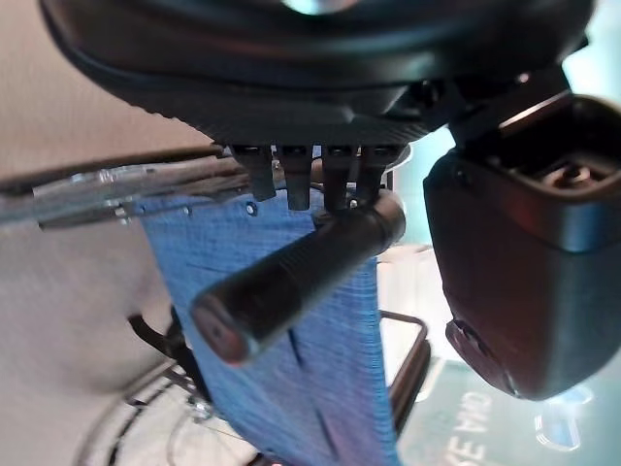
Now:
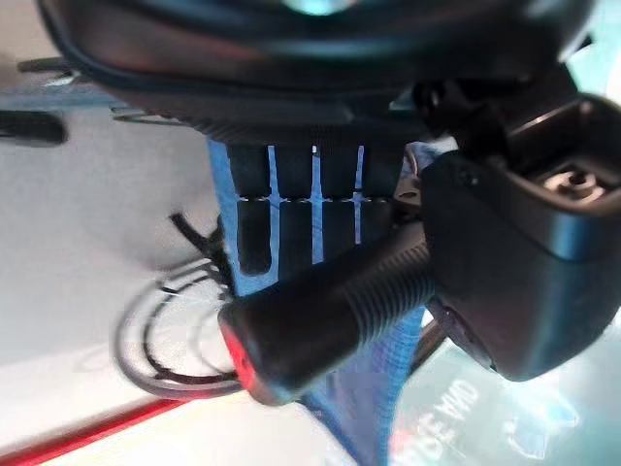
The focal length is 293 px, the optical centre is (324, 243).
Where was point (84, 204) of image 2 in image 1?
[25, 340]
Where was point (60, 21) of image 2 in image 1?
on the gripper
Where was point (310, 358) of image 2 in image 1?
moved
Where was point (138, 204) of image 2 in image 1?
[84, 322]
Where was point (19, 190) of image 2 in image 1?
out of view
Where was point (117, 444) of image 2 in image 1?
out of view
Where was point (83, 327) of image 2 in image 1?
out of view
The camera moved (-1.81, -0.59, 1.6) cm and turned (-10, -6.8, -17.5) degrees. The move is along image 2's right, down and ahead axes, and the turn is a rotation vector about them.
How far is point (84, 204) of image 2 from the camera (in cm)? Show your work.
In image 1: (25, 340)
Lens distortion: small
With the camera's turn undone = (25, 340) rotated by (10, 6.8, 17.5) degrees = (86, 202)
Disparity in x = 86 - 84 = 2 px, too small to triangulate
Depth ≈ 66.2 cm
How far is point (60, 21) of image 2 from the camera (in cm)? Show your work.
In image 1: it moves with the camera, so can't triangulate
Depth ≈ 4.1 cm
